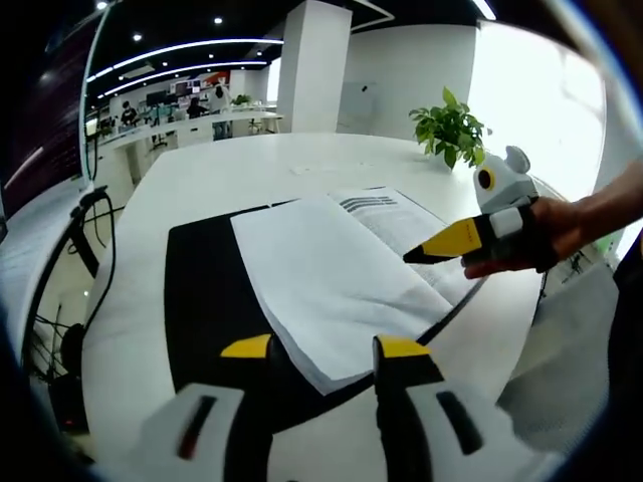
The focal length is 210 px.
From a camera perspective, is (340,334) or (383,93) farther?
(383,93)

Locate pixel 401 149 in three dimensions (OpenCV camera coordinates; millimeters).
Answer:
(417, -499, 1015)

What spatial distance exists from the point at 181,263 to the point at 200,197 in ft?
0.653

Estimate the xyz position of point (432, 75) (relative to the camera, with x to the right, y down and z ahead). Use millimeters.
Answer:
(1376, -2103, 1799)

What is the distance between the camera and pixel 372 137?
1219 mm

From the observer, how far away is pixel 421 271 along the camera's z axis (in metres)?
0.258

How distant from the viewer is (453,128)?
2.281 feet

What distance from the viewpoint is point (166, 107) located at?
10.565ft

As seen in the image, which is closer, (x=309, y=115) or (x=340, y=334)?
(x=340, y=334)

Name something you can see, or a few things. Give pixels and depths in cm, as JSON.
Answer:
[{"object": "potted plant", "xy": [450, 126], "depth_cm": 70.2}]

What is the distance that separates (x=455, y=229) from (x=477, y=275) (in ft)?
0.254

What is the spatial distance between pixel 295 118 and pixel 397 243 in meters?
2.742

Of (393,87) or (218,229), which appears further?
(393,87)

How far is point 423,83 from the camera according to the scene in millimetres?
1946

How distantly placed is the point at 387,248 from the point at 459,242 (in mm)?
147

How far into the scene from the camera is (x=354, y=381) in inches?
5.94

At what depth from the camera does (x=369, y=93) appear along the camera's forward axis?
2661 mm

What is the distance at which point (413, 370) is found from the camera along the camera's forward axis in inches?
2.82
